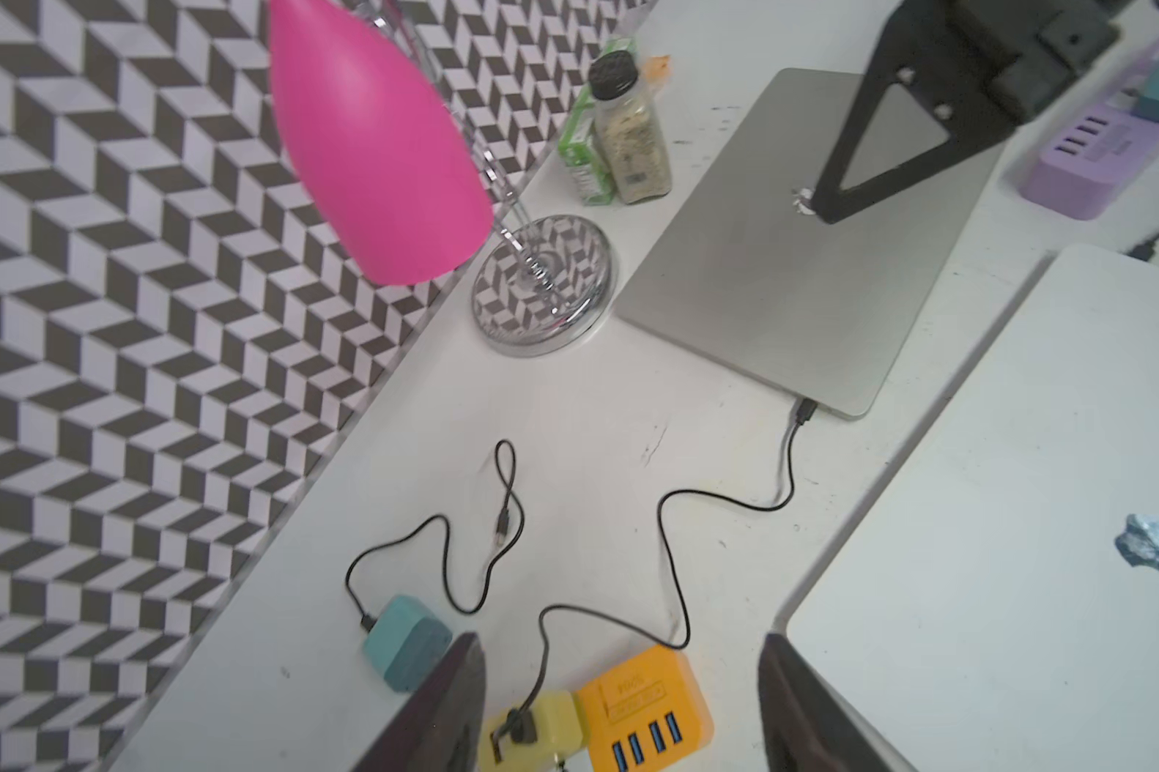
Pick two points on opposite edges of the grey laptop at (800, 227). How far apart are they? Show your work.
Physical size ≈ 19.2 cm
Endpoints: (703, 178), (928, 292)
Size in pixels = √((928 − 703)² + (292 − 178)²) = 252 px
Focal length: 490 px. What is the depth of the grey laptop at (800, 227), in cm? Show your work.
Distance = focal length × physical size ÷ size in pixels = 490 × 19.2 ÷ 252 = 37.3 cm
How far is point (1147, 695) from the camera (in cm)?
21.1
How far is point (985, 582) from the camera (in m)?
0.249
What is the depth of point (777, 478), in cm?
31.4
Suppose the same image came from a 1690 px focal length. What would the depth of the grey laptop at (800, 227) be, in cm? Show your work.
Distance = focal length × physical size ÷ size in pixels = 1690 × 19.2 ÷ 252 = 128.8 cm
